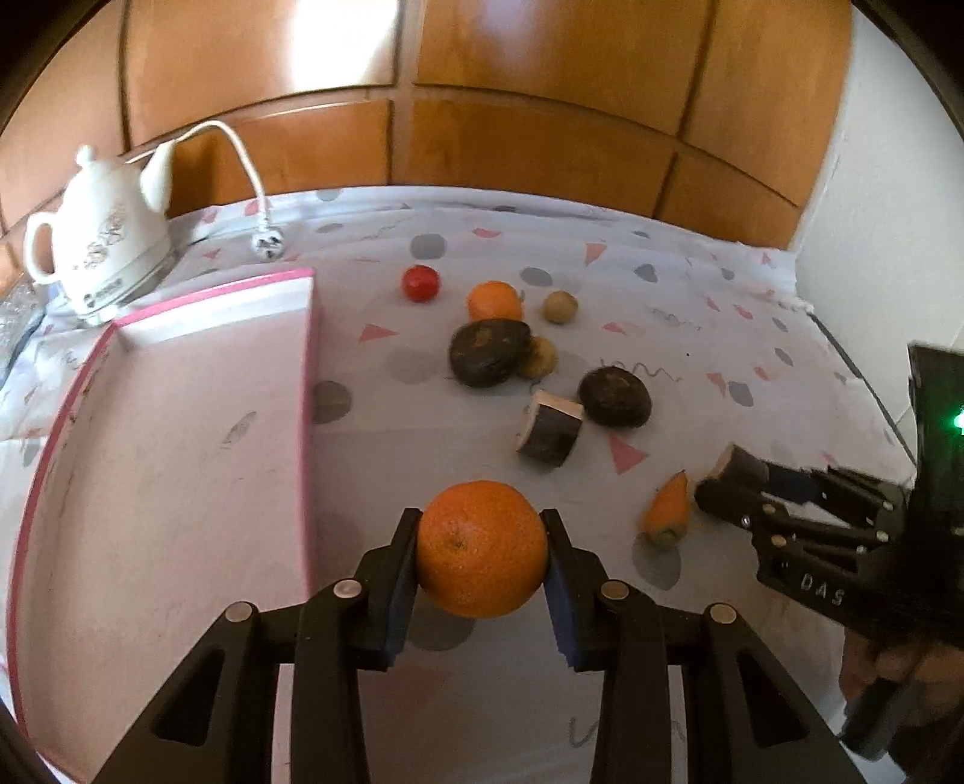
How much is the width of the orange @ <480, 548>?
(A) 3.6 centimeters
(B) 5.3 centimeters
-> A
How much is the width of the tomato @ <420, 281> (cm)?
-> 2.8 centimeters
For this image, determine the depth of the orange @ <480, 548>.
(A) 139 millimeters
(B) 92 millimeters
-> B
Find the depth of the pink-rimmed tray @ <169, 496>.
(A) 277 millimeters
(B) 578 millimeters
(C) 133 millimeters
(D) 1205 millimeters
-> C
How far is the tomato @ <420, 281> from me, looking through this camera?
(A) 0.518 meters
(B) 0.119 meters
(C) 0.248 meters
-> C
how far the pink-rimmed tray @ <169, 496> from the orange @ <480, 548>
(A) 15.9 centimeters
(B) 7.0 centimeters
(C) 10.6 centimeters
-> A
